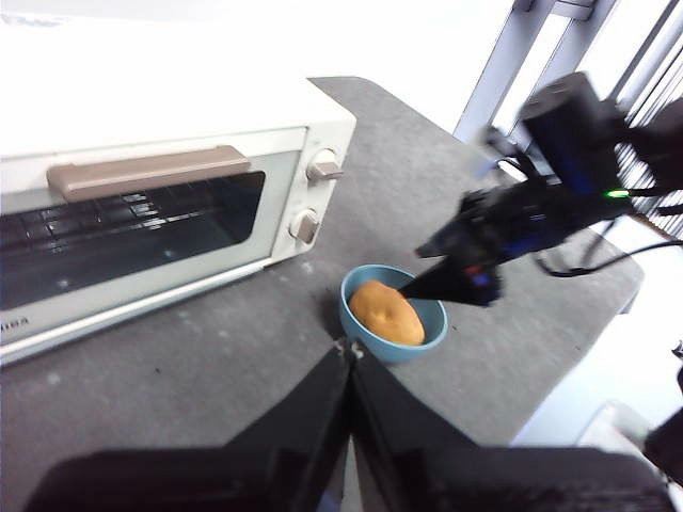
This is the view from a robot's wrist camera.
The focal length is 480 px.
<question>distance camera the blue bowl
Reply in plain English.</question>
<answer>I'd estimate 542 mm.</answer>
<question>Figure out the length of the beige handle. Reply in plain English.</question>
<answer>My estimate is 132 mm.</answer>
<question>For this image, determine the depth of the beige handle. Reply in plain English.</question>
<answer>That's 297 mm.</answer>
